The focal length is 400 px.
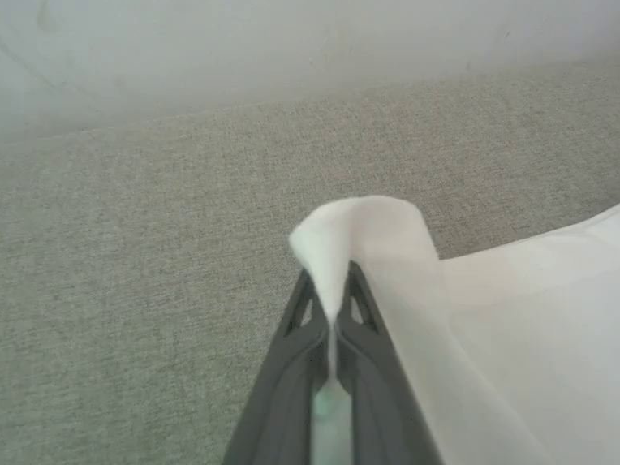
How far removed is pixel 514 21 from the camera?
0.286 m

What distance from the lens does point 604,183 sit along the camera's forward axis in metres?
0.196

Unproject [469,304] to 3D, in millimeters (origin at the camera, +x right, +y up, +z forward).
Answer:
(66, -30, 162)

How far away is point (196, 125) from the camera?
8.95 inches

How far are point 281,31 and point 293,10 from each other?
0.058ft

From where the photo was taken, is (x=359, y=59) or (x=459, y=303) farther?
(x=359, y=59)

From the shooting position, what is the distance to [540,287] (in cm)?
16.6

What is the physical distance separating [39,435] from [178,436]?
0.161 feet

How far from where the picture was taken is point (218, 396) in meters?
0.149

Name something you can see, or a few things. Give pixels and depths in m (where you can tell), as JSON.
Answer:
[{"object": "garment", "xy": [356, 234]}, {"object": "pale wall", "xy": [234, 14], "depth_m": 0.254}]

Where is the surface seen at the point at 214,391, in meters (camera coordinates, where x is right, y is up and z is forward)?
(-0.034, -0.057, 0.150)

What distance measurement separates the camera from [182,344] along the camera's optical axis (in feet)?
0.524

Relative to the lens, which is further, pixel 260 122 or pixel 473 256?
pixel 260 122

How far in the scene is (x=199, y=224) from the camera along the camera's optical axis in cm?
18.8

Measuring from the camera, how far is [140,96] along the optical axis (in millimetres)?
303

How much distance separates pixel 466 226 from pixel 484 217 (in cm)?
1.2

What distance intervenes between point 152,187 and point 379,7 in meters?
0.191

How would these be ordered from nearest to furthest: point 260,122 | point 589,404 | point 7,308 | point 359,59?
point 589,404, point 7,308, point 260,122, point 359,59
